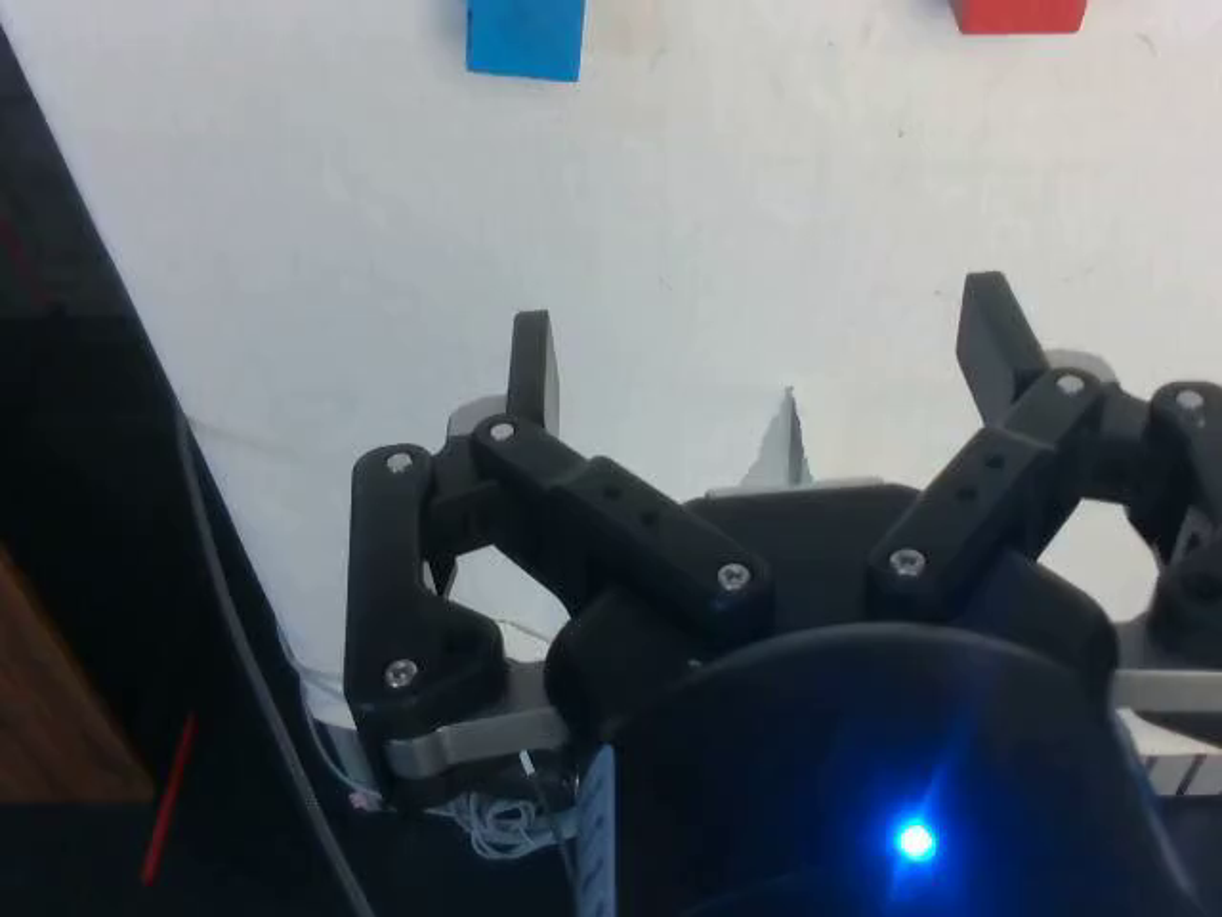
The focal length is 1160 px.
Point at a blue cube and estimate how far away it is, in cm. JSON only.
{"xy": [516, 37], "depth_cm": 49.3}
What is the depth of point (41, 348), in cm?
142.8
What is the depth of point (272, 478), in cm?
76.4
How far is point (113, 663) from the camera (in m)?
1.211
